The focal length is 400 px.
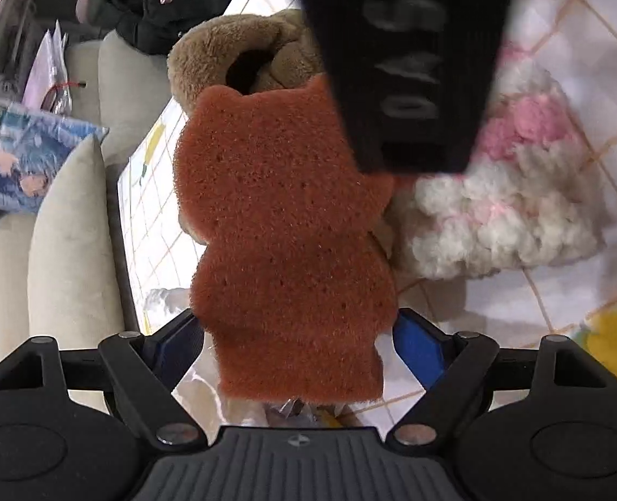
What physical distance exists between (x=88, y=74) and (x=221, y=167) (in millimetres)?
815

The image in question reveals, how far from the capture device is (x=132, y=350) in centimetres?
9.2

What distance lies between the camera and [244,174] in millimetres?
125

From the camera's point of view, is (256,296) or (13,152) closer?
(256,296)

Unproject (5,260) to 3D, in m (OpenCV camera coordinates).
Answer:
(-0.990, 0.054, 1.049)

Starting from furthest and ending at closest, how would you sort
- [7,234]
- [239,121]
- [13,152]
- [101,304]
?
[7,234] > [13,152] > [101,304] > [239,121]

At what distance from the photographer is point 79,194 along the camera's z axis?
0.540 m

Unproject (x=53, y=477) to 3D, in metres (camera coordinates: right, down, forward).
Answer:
(-0.038, 0.035, 0.045)

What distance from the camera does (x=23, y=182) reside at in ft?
2.231

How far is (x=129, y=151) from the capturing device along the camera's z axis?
2.124 ft

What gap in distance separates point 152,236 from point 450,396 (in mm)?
375

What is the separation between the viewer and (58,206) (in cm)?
53.7

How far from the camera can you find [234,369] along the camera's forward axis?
0.138 meters

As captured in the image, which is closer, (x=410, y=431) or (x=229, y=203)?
(x=410, y=431)

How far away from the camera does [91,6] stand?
1.003 m

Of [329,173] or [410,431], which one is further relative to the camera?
[329,173]

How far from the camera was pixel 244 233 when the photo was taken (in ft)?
0.422

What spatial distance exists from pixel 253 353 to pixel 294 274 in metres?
0.033

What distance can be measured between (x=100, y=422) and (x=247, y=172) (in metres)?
0.087

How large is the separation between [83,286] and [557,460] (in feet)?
1.853

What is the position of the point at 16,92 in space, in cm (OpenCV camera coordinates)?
(-87.9, -45.7, 90.9)

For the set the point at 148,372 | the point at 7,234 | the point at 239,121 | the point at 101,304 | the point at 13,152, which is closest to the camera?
the point at 148,372

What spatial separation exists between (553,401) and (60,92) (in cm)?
89.0
